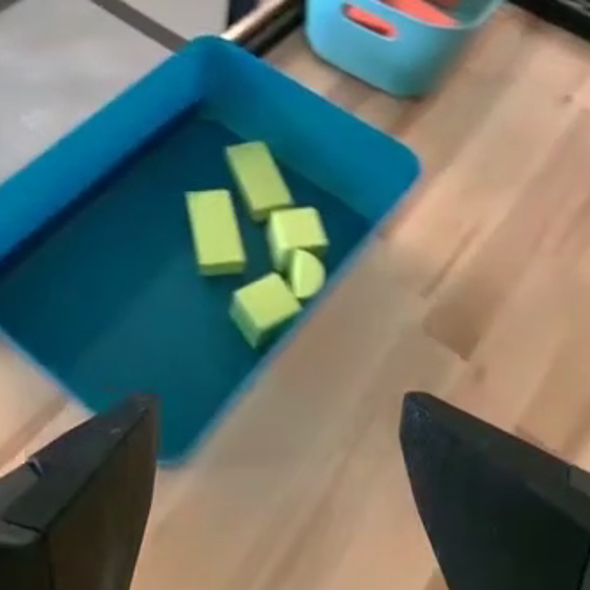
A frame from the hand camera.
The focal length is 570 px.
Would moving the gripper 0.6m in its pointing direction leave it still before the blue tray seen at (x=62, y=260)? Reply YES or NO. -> NO
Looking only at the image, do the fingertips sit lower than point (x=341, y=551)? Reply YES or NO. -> NO
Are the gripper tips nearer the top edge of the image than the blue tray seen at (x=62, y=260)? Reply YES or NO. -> NO
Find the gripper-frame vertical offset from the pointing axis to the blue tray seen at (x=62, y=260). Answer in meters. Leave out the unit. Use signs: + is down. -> 0.037
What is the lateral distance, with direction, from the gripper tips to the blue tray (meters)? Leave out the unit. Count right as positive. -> -0.130
